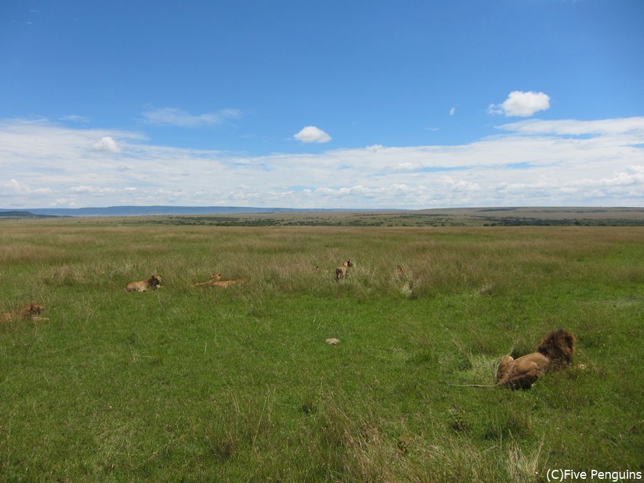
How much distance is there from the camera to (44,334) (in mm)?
8281

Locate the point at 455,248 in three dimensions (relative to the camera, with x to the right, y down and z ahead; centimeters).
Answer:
(839, 46, 2286)

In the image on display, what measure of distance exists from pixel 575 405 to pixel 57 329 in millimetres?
10504

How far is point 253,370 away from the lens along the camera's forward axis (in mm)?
6539

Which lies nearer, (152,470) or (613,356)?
(152,470)

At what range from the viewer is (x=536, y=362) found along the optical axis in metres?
6.00

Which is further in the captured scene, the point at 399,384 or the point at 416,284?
the point at 416,284

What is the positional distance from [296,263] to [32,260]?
14085 millimetres

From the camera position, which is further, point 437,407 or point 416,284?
point 416,284

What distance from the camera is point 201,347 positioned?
302 inches

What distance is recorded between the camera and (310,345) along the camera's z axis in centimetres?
783

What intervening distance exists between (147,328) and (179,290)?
4.05m

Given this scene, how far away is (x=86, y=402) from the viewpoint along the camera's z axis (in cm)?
539

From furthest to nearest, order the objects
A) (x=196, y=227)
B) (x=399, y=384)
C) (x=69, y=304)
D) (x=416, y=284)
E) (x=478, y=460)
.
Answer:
(x=196, y=227), (x=416, y=284), (x=69, y=304), (x=399, y=384), (x=478, y=460)

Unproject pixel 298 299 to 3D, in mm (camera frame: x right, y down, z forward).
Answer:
(-755, 1882, 11891)

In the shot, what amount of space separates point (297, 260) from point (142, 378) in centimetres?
1136

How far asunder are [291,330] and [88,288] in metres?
8.89

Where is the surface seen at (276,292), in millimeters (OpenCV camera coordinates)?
(-1549, 1739, 12477)

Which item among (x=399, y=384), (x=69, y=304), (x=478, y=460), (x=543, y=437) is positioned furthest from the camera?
(x=69, y=304)

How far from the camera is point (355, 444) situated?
3.87 m

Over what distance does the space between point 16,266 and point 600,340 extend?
22.9 meters

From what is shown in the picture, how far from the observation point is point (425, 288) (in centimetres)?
1265

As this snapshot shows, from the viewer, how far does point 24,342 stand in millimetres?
7742
